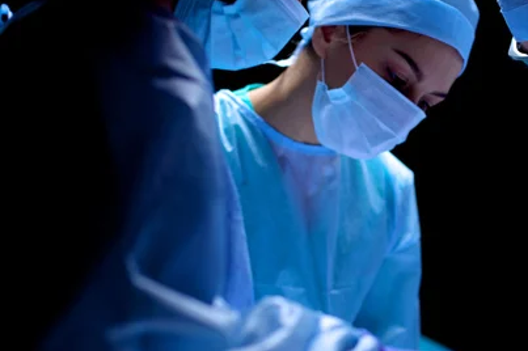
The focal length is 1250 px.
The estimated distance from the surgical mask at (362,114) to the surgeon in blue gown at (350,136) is 0.04 metres.
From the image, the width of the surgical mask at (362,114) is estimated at 0.18 metres.
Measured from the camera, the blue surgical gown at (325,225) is 1.73 metres away.
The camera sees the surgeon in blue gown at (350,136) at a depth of 1.69 metres.
